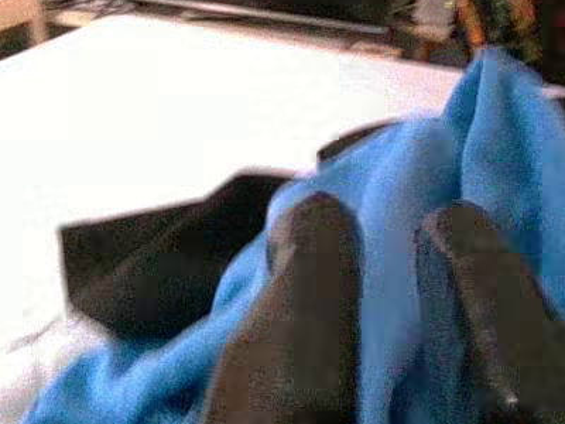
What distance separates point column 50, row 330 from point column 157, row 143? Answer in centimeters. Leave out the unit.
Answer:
19.2
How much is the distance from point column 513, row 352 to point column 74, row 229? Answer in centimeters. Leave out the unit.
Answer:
27.1
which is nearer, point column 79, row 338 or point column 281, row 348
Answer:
point column 281, row 348
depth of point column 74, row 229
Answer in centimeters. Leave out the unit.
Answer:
29.9
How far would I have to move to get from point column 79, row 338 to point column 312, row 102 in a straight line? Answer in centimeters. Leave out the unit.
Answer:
31.7
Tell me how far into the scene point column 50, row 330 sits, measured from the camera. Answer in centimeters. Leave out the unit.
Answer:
27.4
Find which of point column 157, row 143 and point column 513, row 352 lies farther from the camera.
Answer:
point column 157, row 143
